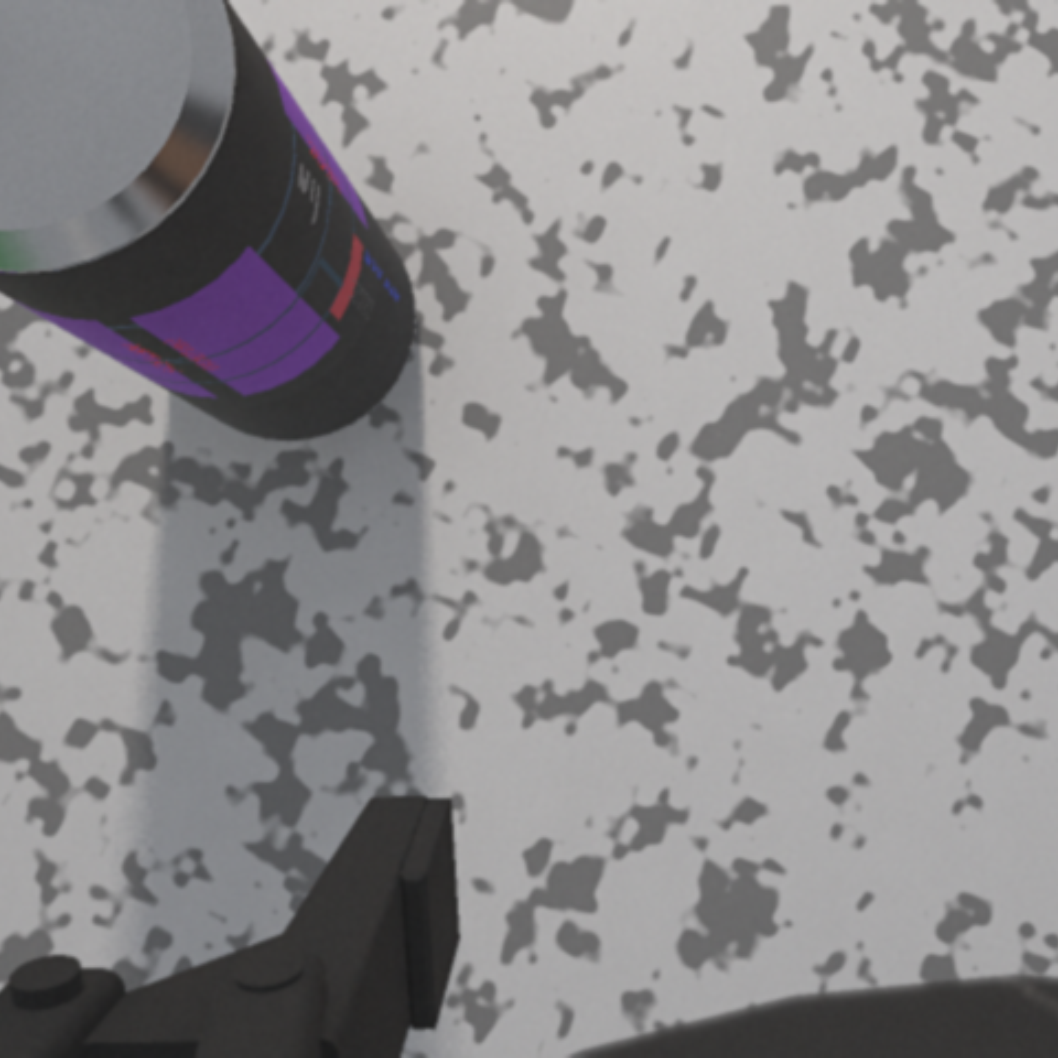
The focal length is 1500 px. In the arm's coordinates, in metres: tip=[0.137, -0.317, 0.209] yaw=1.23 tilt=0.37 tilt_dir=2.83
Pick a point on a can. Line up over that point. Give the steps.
Can: at (131, 195)
Where the gripper would land: (742, 772)
Gap right in the picture ≈ -0.079 m
Gap up in the picture ≈ 0.079 m
Picture right, in the arm's axes = (cos(yaw), sin(yaw)) = (cos(1.23), sin(1.23)) = (0.334, 0.942)
Picture up, in the arm's axes = (-sin(yaw), cos(yaw)) = (-0.942, 0.334)
Move = gap right × picture right + gap up × picture up = -0.079 × (0.334, 0.942) + 0.079 × (-0.942, 0.334) = (-0.101, -0.048) m
New position = tip + move = (0.137, -0.317) + (-0.101, -0.048) = (0.036, -0.365) m
Distance to move = √((-0.101)² + (-0.048)²) = 0.112 m
Lined up already (within 0.02 m)? 0.112 ≥ 0.02, so no
